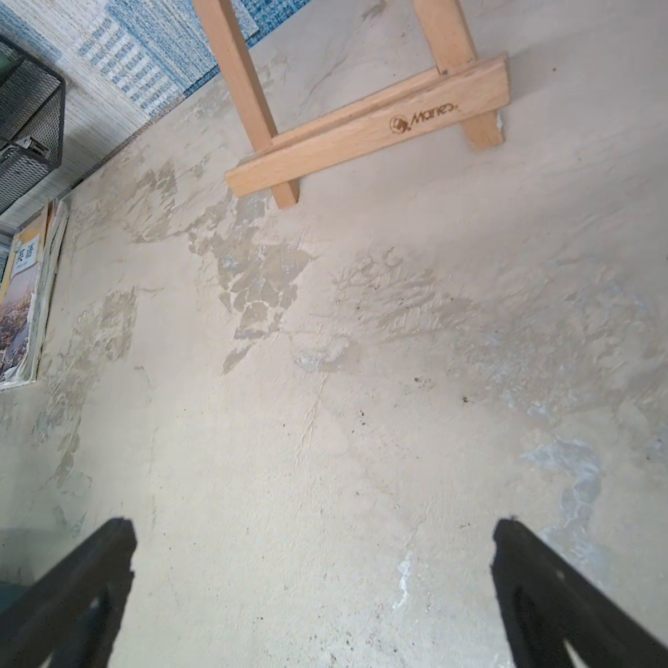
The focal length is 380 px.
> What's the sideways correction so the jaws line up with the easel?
Right 7.3cm
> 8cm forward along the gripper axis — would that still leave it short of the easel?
Yes
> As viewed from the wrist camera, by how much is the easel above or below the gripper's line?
Up 10.4cm
